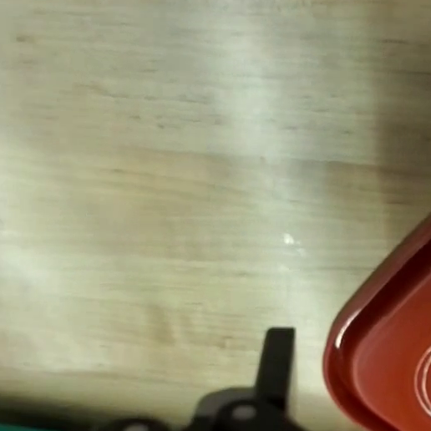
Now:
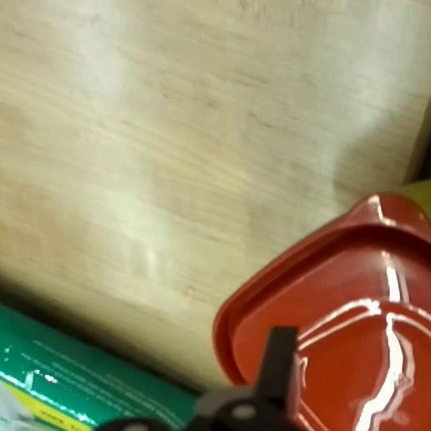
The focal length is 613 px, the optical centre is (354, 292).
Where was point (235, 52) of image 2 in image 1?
[236, 51]
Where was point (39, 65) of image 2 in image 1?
out of view
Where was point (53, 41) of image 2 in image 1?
[5, 98]
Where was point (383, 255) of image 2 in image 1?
out of view
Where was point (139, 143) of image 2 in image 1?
[136, 190]
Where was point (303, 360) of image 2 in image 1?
out of view
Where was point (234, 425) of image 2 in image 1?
on the gripper
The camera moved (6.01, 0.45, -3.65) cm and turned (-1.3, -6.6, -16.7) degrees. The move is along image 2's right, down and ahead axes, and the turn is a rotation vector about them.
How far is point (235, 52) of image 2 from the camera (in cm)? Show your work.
Same point in image 1: (236, 51)
Lens distortion: small
Corrected for the turn = (236, 51) rotated by (1.3, 6.6, 16.7) degrees = (382, 23)
Parallax in x = 382 - 235 = 147 px
Pixels from centre = 382 - 354 = 28 px
Depth = (focal length · move right - pixels from centre · move ahead) / parallax = (613 · 6.01 - 28 · (-3.65)) / 147 = (3684.13 - (-102.2)) / 147 = 3786.33 / 147 = 25.8 cm
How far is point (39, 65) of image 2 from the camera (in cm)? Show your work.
Same point in image 1: out of view, so can't triangulate
Estimated depth ≈ 29.3 cm
